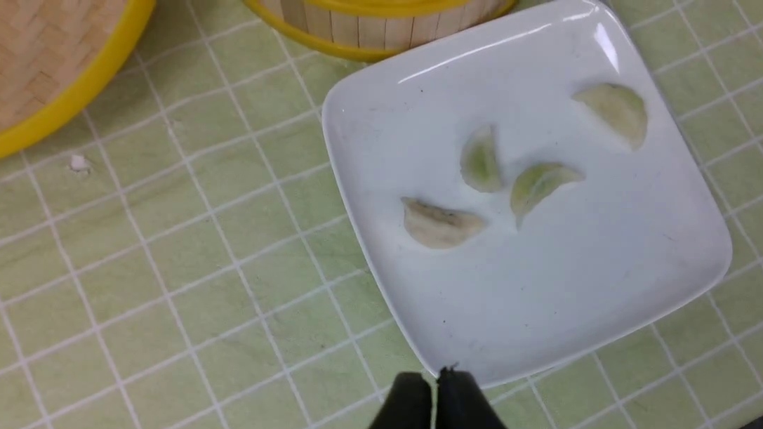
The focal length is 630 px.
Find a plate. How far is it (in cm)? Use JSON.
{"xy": [507, 302], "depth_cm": 42.8}
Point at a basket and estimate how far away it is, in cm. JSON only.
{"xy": [364, 30], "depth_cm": 42.0}
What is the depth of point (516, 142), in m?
0.451
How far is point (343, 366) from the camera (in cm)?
41.6
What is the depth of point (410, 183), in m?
0.438
